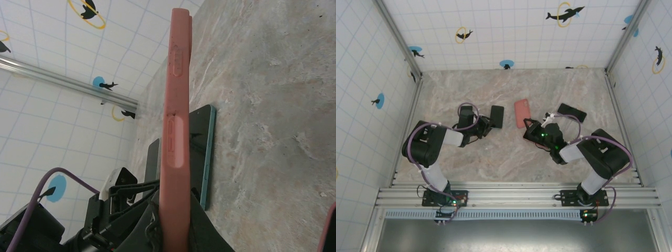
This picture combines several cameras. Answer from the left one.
How far does the camera sit from the case at (x=176, y=105) in millimetres? Answer: 85
Not the pixel distance, the real one: how far is the case at (x=176, y=105) from the spot at (x=148, y=220) in millimetres? Answer: 44
Can you estimate how far the spot at (x=145, y=145) is from the spot at (x=229, y=132) in millimetres? Answer: 344
